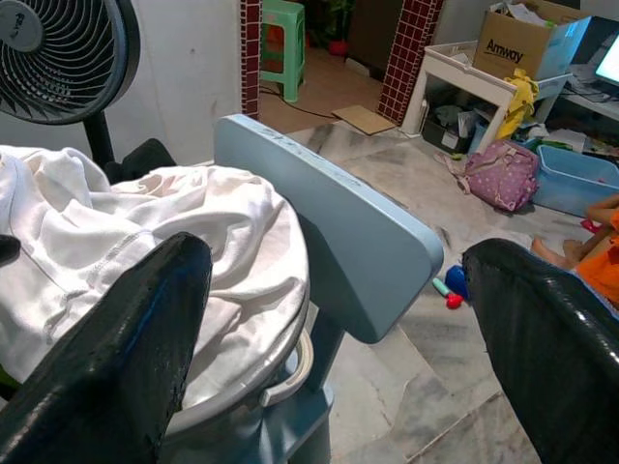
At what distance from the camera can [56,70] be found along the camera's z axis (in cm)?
59.2

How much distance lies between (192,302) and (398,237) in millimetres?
352

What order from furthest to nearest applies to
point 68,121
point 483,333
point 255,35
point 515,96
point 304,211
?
point 515,96 → point 255,35 → point 68,121 → point 304,211 → point 483,333

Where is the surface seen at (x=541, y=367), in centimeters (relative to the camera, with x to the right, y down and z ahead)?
(4.3, 2.6, 7.2)

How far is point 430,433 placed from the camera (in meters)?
0.928

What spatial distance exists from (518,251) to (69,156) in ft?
1.403

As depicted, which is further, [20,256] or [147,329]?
[20,256]

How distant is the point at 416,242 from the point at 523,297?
1.111 feet

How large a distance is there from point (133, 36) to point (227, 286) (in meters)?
0.488

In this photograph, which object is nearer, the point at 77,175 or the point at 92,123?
the point at 77,175

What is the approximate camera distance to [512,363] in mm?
82

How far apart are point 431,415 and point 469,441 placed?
0.097m

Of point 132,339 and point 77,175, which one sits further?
point 77,175

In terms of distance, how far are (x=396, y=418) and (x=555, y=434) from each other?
3.234 feet

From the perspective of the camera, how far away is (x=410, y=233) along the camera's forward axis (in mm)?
409

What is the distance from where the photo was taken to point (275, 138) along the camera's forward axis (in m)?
0.516

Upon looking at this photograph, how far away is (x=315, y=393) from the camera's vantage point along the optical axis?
660mm

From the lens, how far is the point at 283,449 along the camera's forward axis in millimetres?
590

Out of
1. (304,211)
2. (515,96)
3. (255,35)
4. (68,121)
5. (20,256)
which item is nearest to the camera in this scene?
(20,256)

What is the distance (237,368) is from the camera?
32.8 centimetres

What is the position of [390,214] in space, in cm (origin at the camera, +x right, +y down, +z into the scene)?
(8.6, -1.4, 42.2)

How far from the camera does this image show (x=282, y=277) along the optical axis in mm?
384

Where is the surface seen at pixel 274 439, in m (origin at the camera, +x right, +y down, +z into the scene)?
(-0.054, 0.324, 0.598)
